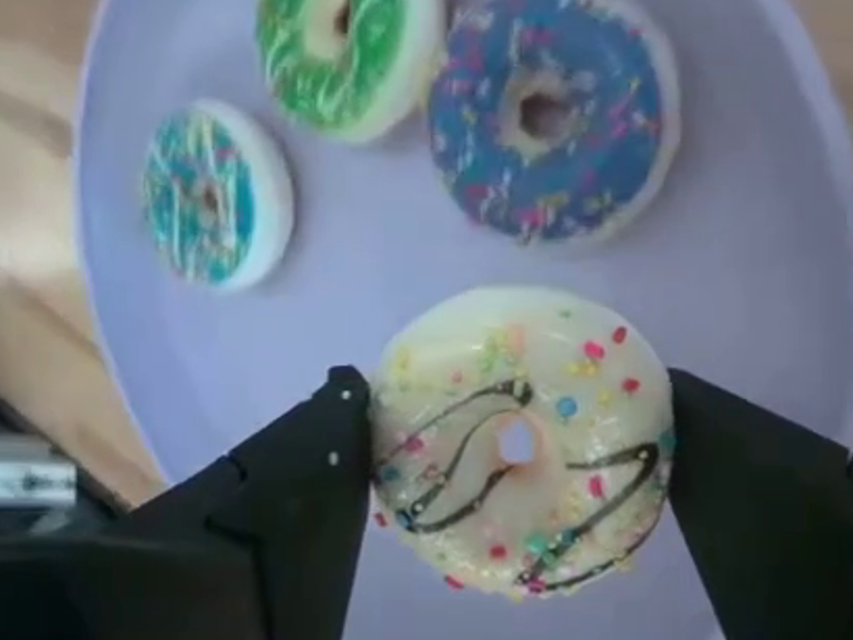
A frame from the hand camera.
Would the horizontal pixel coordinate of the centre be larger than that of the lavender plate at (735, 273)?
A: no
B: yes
A
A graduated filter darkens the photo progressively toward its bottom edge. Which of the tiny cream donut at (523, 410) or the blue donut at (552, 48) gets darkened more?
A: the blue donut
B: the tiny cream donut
B
